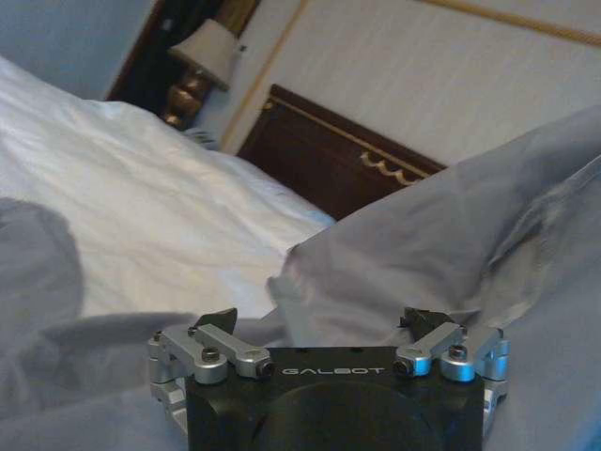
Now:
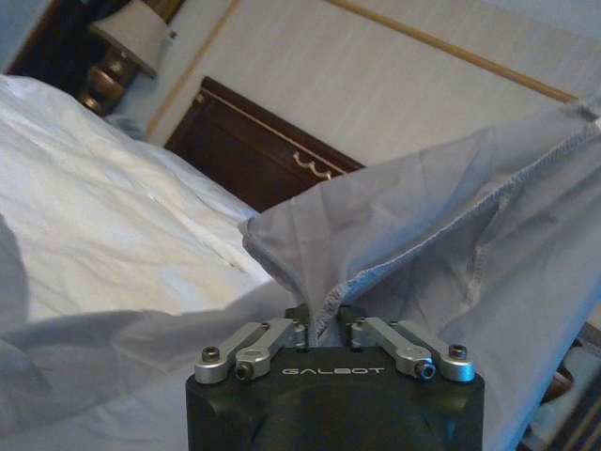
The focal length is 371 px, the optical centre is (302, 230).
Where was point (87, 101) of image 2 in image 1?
[169, 117]
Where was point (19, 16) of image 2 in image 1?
[116, 50]
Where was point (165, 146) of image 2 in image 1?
[238, 153]
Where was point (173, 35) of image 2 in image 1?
[242, 48]
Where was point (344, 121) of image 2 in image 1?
[414, 116]
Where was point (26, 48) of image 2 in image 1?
[121, 77]
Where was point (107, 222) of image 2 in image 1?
[172, 226]
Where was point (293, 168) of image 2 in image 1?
[362, 168]
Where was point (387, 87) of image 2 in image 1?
[460, 76]
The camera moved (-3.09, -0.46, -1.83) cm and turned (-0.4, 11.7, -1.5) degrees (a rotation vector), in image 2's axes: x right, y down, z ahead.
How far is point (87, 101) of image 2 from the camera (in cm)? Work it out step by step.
Match in image 1: (169, 117)
Lens distortion: small
With the camera's turn undone = (169, 117) rotated by (0.4, -11.7, 1.5) degrees = (78, 98)
Shift in x = 78 - 87 = -9 px, too small to triangulate
Depth ≈ 225.6 cm
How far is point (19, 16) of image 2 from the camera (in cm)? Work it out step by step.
Match in image 1: (116, 50)
Lens distortion: small
With the camera's turn undone = (116, 50) rotated by (0.4, -11.7, 1.5) degrees = (14, 15)
Shift in x = 14 - 19 = -5 px, too small to triangulate
Depth ≈ 283.4 cm
